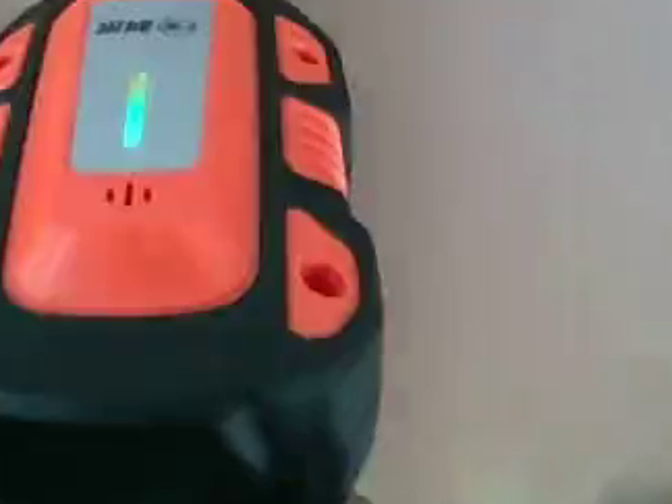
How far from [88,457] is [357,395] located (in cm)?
3.4

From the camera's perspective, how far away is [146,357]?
0.314 ft

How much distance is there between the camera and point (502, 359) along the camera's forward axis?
0.615 m

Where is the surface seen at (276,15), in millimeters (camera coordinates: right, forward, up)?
(-11, 151, 45)

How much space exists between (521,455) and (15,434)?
62.0 cm

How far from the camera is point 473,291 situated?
58.0 centimetres

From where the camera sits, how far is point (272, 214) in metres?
0.115

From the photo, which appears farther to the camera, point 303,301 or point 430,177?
point 430,177

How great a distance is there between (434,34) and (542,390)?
0.291 metres

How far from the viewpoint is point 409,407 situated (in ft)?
2.122

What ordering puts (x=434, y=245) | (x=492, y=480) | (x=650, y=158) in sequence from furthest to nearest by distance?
1. (x=492, y=480)
2. (x=434, y=245)
3. (x=650, y=158)

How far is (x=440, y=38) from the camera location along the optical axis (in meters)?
0.474

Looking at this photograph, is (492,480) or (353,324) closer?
(353,324)

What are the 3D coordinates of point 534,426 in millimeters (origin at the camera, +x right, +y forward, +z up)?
(145, 651, -129)

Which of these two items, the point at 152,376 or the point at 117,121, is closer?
the point at 152,376

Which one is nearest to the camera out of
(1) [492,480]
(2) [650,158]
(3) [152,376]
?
(3) [152,376]

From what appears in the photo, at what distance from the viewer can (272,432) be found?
3.87 inches

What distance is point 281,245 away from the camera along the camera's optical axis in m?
0.111

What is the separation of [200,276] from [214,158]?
0.071 feet

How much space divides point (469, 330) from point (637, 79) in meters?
0.208

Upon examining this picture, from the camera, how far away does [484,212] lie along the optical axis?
543 mm

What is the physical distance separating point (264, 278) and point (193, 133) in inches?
1.08

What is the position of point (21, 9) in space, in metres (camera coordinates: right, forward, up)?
(-0.195, 0.466, 0.151)
